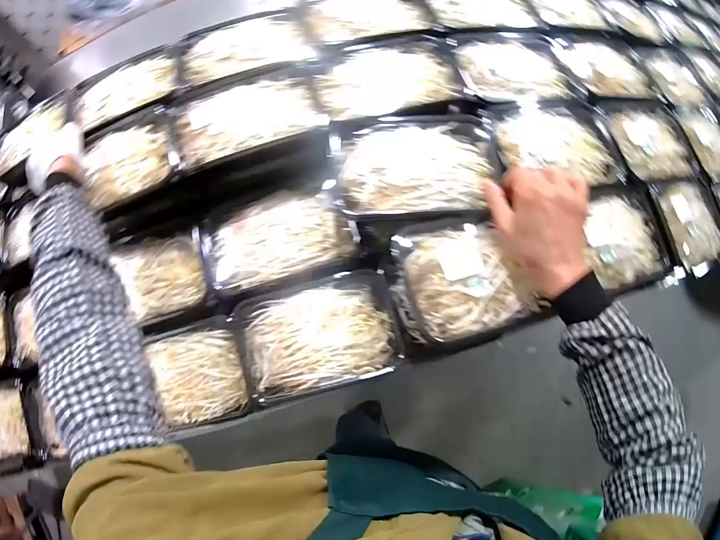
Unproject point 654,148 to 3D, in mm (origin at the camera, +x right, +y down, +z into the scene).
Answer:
(421, -185, 434)

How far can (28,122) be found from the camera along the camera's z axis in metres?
0.44

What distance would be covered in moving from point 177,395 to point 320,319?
7.60 inches

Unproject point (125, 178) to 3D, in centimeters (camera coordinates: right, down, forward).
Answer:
(-27.1, -11.6, 40.5)

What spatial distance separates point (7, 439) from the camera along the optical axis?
1.250 ft

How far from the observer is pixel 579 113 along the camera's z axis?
17.96 inches

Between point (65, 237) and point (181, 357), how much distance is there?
20.0 centimetres

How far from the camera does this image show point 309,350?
429 millimetres

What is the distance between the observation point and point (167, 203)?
1.594 ft

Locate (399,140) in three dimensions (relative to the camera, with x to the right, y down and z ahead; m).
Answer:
(0.046, -0.146, 0.430)

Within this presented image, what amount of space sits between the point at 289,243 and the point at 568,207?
0.30 meters

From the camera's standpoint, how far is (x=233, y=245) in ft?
1.50

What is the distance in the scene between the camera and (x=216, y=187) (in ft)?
1.58

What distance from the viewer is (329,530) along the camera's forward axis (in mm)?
231

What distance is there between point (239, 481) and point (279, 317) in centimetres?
21.8

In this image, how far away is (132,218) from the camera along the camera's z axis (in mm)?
471
